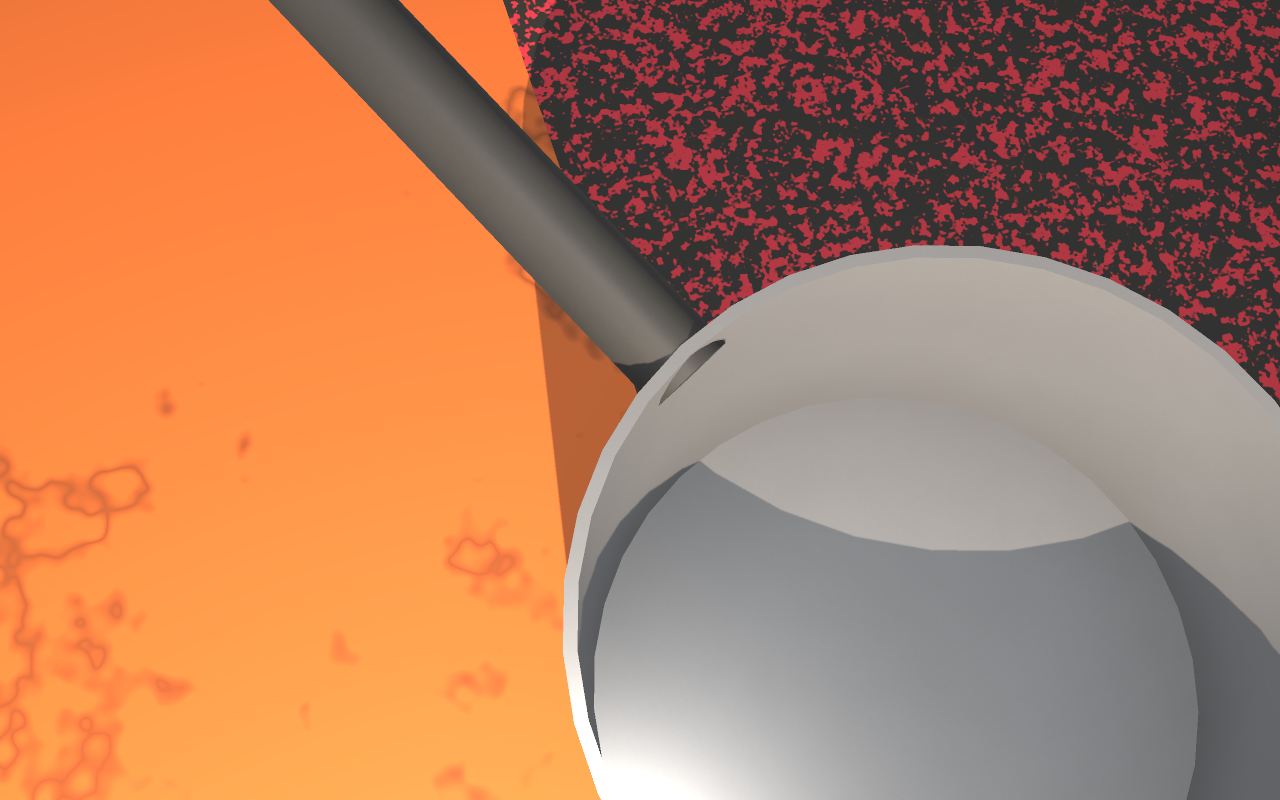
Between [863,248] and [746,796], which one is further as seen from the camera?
[863,248]

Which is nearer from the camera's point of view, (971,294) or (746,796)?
(971,294)

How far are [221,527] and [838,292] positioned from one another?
18.2 cm

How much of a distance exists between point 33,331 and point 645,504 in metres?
0.182

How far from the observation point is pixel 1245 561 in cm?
38.0

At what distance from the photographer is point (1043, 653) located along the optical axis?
1.373 feet

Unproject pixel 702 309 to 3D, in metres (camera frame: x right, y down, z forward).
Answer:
(0.018, -0.026, 0.452)

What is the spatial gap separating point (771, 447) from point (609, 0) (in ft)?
0.495

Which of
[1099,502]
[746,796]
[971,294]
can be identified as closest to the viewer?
[971,294]

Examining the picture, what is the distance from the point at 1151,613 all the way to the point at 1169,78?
166 mm

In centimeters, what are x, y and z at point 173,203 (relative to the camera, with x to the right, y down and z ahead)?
(-13.6, -5.7, 46.0)

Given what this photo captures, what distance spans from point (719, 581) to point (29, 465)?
19.2 centimetres

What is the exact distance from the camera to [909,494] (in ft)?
1.416

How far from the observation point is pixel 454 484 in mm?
435

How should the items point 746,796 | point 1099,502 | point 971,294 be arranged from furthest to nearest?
point 1099,502, point 746,796, point 971,294

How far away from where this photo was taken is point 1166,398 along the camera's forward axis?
1.230 ft

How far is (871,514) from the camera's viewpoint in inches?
16.92

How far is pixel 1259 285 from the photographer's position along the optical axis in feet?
1.502

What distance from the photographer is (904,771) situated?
0.408 meters

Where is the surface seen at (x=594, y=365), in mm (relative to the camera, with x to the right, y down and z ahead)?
(-13, -10, 447)

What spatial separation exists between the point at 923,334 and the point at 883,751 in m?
0.109

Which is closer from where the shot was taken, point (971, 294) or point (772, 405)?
point (971, 294)

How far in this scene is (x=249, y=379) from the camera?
0.443m
